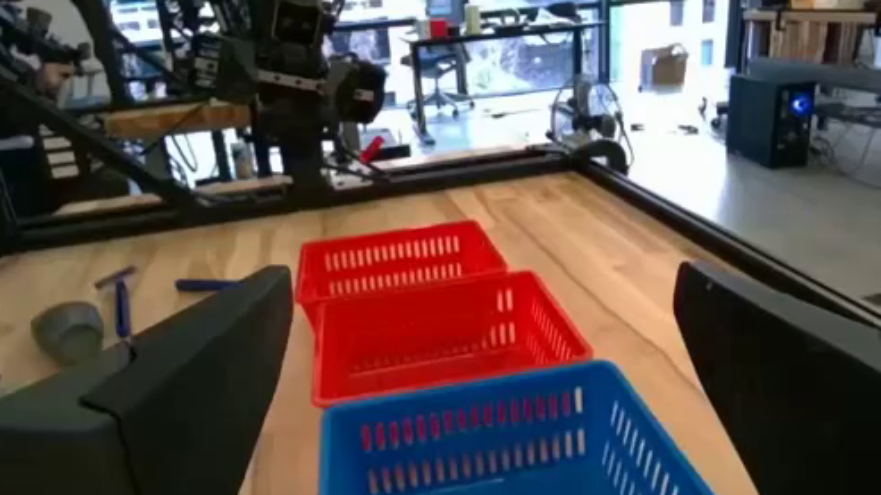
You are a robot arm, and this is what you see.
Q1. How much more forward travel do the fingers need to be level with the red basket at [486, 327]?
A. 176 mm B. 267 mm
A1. B

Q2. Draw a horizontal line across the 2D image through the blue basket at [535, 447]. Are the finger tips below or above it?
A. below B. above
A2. B

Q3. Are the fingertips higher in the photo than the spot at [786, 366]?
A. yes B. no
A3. A

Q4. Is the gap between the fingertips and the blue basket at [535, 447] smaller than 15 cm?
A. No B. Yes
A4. A

